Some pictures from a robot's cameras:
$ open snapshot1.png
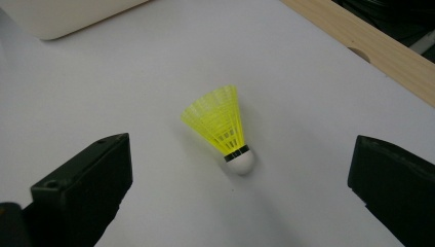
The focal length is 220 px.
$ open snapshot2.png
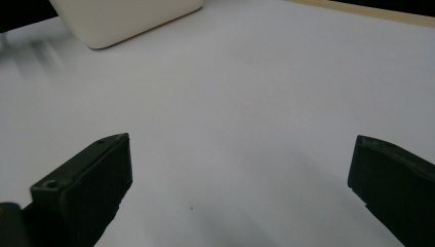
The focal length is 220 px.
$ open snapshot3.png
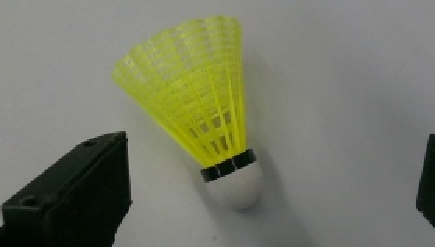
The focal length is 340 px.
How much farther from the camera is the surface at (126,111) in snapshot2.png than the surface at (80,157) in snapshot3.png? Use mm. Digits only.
162

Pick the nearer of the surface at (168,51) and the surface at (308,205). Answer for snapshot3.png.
surface at (168,51)

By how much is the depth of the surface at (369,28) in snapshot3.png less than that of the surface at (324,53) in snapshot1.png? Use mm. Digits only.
106

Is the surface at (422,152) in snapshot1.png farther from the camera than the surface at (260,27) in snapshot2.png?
no

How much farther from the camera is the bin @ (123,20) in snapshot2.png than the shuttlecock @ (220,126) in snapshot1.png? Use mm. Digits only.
147

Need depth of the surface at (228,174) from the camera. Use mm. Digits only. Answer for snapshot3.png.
149

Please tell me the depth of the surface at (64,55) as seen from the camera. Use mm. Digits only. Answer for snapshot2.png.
369

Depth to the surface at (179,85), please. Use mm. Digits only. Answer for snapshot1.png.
277

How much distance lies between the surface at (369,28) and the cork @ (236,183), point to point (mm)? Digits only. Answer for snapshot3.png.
123

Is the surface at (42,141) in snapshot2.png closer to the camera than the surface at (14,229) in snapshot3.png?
no

